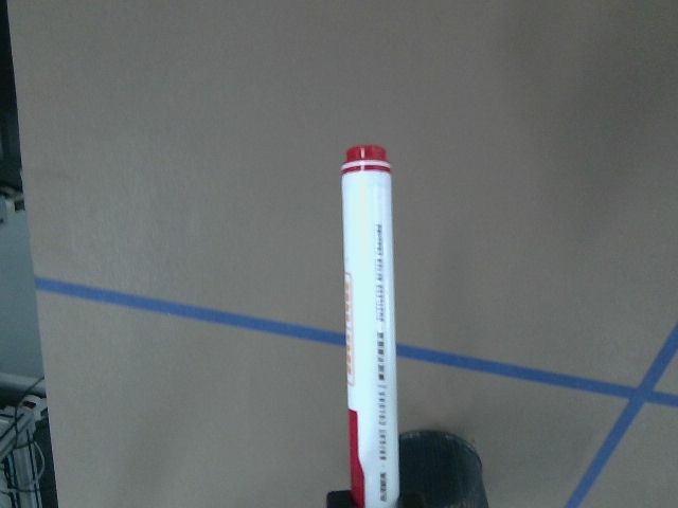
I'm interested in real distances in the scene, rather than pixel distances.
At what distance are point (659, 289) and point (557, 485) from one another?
0.600 ft

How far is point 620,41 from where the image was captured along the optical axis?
23.7cm

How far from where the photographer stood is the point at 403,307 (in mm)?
318

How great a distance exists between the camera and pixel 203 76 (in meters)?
0.259

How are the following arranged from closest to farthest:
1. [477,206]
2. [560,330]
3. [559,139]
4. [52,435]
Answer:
[559,139]
[477,206]
[560,330]
[52,435]

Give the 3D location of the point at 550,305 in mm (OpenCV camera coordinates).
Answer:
(132, 31, 308)

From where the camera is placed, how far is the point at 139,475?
1.371 ft

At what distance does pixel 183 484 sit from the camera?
0.419 metres

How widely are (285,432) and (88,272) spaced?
0.185 meters

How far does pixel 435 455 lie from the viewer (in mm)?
348

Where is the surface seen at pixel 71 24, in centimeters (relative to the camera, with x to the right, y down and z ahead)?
(-13.9, -12.1, 25.5)

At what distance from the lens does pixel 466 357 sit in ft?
1.092

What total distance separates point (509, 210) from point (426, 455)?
0.604ft

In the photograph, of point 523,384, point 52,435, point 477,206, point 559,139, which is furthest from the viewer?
point 52,435

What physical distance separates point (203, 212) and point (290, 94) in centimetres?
8.9

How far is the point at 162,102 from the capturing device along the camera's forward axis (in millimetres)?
268

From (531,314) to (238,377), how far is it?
206 mm

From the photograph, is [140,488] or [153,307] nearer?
[153,307]

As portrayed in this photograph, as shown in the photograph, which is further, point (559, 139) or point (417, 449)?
point (417, 449)

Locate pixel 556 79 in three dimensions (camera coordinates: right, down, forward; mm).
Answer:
(109, -89, 247)

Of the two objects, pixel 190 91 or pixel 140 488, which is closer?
pixel 190 91

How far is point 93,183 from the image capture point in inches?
11.64

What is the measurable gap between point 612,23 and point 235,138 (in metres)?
0.197
